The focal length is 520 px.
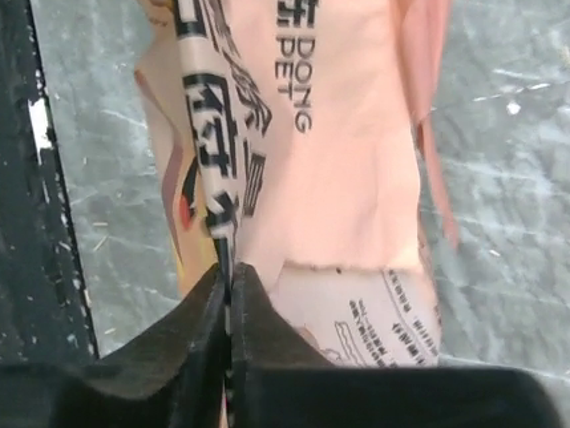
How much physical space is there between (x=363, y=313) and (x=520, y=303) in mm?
148

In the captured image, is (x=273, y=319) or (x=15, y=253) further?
(x=15, y=253)

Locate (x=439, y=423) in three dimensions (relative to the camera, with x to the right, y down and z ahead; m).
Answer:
(0.009, 0.013, 0.032)

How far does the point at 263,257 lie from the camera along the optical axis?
0.492 ft

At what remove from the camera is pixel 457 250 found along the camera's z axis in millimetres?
291

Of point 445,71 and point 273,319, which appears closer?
point 273,319

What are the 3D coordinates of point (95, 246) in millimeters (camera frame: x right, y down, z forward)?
(-110, 19, 295)

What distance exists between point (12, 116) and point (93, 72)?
55mm

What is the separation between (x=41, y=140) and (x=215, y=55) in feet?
0.68

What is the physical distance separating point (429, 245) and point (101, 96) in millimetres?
203

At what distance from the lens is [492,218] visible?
0.29 metres

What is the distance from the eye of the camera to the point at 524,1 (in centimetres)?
28.9

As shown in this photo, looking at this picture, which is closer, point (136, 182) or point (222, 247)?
point (222, 247)

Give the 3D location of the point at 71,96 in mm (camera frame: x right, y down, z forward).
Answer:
(-124, -68, 295)

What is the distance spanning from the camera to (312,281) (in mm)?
170

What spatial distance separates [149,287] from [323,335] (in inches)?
6.06

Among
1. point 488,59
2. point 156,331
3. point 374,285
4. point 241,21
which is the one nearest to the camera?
point 156,331

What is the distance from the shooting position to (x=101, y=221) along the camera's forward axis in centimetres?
29.5

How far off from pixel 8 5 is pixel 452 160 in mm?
270

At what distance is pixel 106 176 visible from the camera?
29.5cm

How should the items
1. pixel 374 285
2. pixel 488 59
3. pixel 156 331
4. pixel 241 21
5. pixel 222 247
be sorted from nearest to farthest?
pixel 156 331
pixel 222 247
pixel 241 21
pixel 374 285
pixel 488 59

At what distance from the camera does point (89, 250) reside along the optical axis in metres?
0.30

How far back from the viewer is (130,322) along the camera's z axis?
0.969ft
